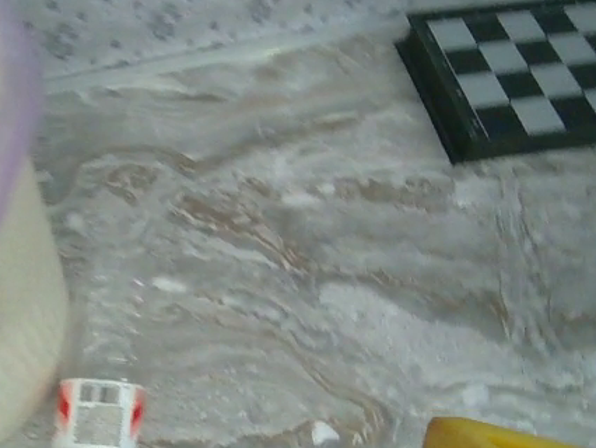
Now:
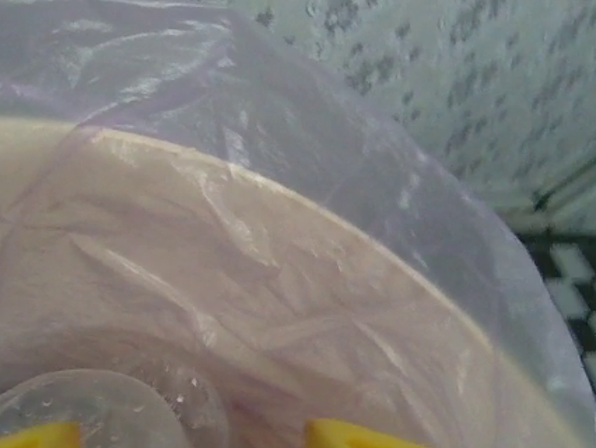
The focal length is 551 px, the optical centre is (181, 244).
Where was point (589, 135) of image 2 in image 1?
out of view
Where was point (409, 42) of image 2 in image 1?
out of view
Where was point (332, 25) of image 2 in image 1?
out of view
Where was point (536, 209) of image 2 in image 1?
out of view
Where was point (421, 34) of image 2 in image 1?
out of view
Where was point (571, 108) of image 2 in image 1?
out of view
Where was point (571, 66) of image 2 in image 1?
out of view
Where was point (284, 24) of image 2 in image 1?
out of view
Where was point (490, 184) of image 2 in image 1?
out of view
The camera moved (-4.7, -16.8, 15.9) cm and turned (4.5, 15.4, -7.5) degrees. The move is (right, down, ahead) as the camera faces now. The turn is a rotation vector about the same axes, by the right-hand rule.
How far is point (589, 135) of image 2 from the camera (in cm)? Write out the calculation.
In image 1: out of view, so can't triangulate
Depth ≈ 62.6 cm
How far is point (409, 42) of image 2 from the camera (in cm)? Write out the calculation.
In image 1: out of view, so can't triangulate
Depth ≈ 40.5 cm
